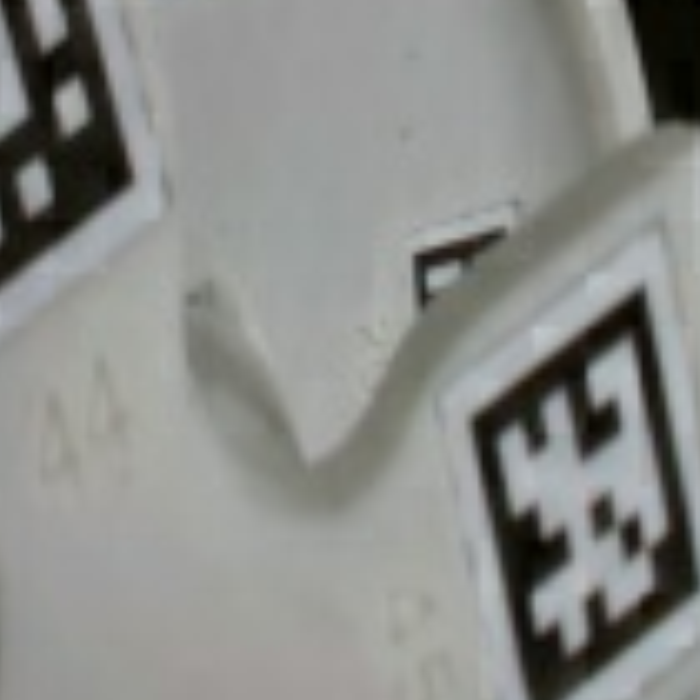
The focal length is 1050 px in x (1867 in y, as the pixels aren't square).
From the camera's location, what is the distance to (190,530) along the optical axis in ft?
0.337

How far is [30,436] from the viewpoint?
0.323ft

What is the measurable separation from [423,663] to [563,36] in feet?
0.415

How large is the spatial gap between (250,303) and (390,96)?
3.8cm

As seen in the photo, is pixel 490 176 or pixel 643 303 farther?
pixel 490 176

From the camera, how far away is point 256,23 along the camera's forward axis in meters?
0.212

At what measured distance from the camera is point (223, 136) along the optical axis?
0.698ft

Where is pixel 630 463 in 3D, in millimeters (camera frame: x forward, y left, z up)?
(111, -29, -6)

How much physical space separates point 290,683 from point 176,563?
1.3 centimetres

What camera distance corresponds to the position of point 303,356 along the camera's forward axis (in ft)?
0.723

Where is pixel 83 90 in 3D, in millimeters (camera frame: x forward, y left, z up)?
(96, 25, 14)

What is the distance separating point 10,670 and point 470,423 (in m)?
0.047

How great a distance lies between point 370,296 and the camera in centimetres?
22.1

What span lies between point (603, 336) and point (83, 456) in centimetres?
5.2

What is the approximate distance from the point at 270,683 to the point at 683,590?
1.71 inches

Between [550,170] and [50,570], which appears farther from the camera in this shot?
[550,170]

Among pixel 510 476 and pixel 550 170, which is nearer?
pixel 510 476

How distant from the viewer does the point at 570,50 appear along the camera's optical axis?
217 mm

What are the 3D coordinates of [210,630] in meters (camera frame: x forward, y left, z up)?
(0.104, 0.014, -0.015)

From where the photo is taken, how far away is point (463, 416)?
10.7cm

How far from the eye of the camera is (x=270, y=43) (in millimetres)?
213
